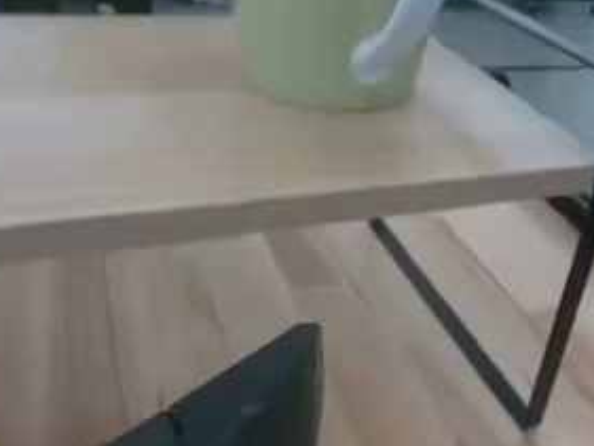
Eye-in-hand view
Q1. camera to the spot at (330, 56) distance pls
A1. 259 millimeters

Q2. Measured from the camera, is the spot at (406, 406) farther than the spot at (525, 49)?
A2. nope

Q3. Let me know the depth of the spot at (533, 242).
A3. 471 millimeters

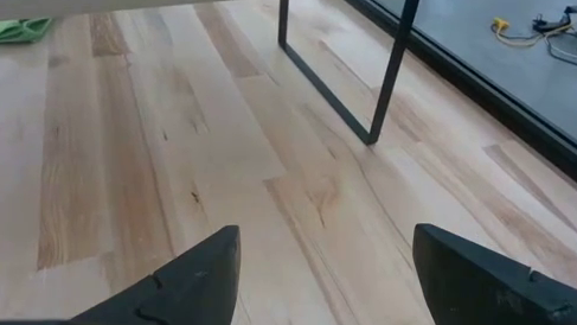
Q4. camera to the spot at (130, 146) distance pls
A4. 315 millimeters

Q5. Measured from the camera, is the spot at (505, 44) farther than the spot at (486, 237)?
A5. yep

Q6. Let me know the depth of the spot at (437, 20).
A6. 2710 millimeters

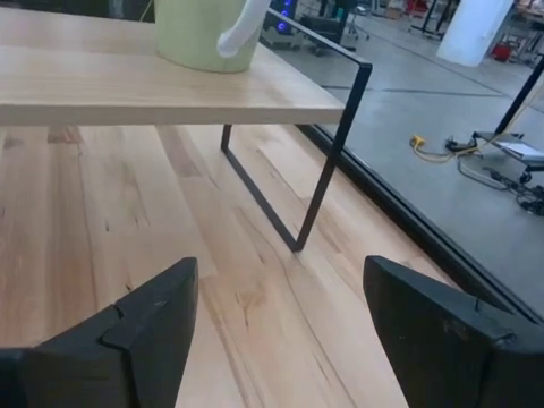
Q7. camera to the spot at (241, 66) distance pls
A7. 281 millimeters

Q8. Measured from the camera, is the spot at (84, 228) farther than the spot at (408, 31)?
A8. nope

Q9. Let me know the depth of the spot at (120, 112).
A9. 197 millimeters

